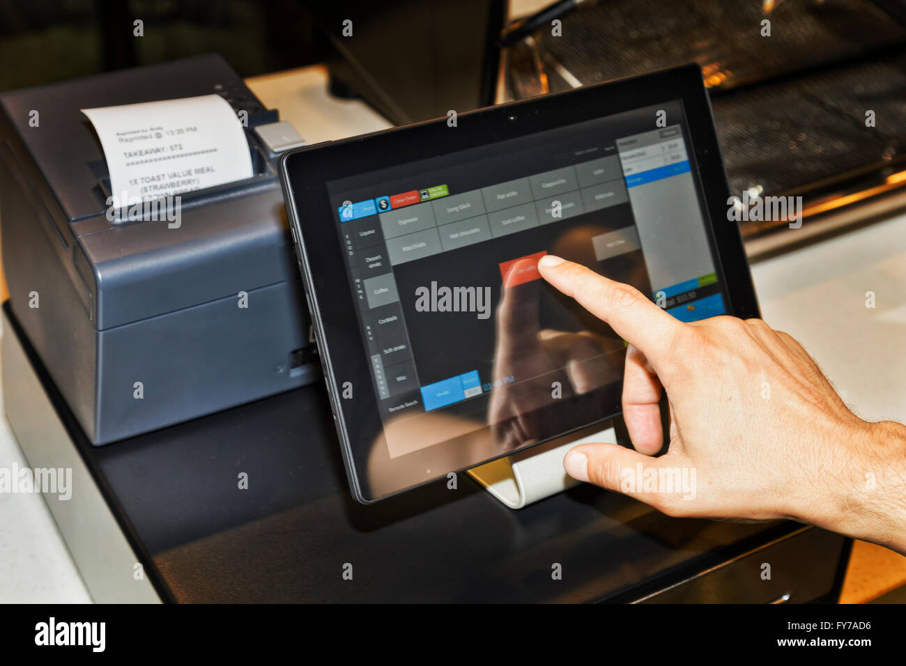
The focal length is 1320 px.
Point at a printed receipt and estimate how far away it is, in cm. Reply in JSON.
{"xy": [171, 148], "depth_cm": 69.8}
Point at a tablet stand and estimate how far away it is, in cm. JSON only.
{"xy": [535, 469], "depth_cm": 70.4}
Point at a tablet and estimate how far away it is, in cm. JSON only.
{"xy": [477, 253], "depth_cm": 65.6}
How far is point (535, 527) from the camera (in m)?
0.700
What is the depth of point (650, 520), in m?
0.704
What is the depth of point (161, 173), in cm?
70.1
